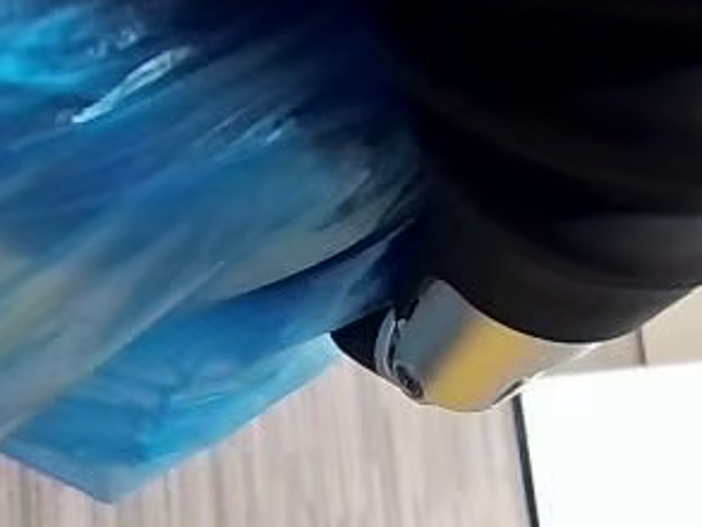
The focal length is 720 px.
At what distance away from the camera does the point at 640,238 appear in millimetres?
63

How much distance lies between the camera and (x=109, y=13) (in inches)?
2.74

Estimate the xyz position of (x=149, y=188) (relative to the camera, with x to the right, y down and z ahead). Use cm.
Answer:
(-2.0, -0.8, 7.2)

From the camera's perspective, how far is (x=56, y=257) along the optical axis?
7.3 centimetres

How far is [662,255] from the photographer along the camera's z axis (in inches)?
2.54

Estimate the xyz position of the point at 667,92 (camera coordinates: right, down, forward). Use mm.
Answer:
(22, -12, 52)

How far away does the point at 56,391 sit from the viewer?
8.1 cm

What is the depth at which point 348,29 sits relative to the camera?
70 mm

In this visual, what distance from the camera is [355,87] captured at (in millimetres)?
72

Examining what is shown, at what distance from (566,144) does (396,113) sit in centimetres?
2.0

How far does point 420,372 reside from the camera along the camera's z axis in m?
0.102

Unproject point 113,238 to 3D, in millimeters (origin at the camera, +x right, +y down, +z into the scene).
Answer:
(-25, -3, 73)

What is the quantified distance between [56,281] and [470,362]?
0.051m

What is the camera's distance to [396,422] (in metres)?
1.654

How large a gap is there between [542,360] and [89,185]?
5.7 cm
